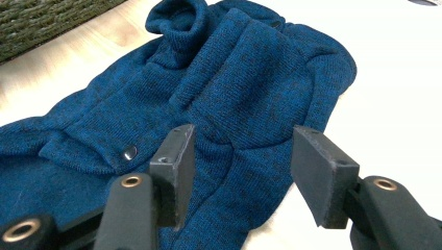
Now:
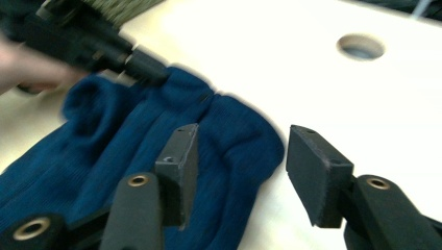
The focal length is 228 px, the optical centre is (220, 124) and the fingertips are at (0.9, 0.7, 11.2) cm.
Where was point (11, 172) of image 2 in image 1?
[95, 83]
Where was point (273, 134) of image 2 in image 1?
[347, 56]
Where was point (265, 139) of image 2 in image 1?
[342, 56]
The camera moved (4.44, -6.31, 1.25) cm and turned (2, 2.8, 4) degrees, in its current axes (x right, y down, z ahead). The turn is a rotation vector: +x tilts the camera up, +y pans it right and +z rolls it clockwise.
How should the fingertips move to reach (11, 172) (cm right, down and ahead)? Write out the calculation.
In image 1: (95, 83)
Lens distortion: small
With the camera's turn undone = (95, 83) rotated by (-2, -2.8, -4) degrees = (78, 99)
Disparity in y = 99 − 172 = -73 px
Pixels from centre = 99 − 124 = -25 px
Depth = (focal length × move down − pixels from centre × move ahead) ÷ disparity = (228 × (-6.31) − (-25) × 1.25) ÷ (-73) = (-1438.68 − (-31.25)) ÷ (-73) = -1407.43 ÷ (-73) = 19.3 cm
Right of the camera ≈ -17.9 cm
Down from the camera ≈ 4.1 cm
From the fingertips = (right, down, depth) − fingertips = (-17.9, 4.1, 19.3) − (0.9, 0.7, 11.2) = (-18.8, 3.4, 8.1) cm
Would closing now pinch that exact spot? no
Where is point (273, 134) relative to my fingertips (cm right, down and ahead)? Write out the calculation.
In image 1: (347, 56)
Lens distortion: small
With the camera's turn undone = (347, 56) rotated by (-2, -2.8, -4) degrees = (327, 58)
Disparity in y = 58 − 134 = -76 px
Pixels from centre = 58 − 124 = -66 px
Depth = (focal length × move down − pixels from centre × move ahead) ÷ disparity = (228 × (-6.31) − (-66) × 1.25) ÷ (-76) = (-1438.68 − (-82.5)) ÷ (-76) = -1356.18 ÷ (-76) = 17.8 cm
Right of the camera = (x − centre x) × depth ÷ focal length = (273 − 220) × 17.8 ÷ 228 = 4.1 cm
Down from the camera = (y − centre y) × depth ÷ focal length = (134 − 124) × 17.8 ÷ 228 = 0.8 cm
From the fingertips = (right, down, depth) − fingertips = (4.1, 0.8, 17.8) − (0.9, 0.7, 11.2) = (3.2, 0.1, 6.6) cm
Would closing now pinch that exact spot? no
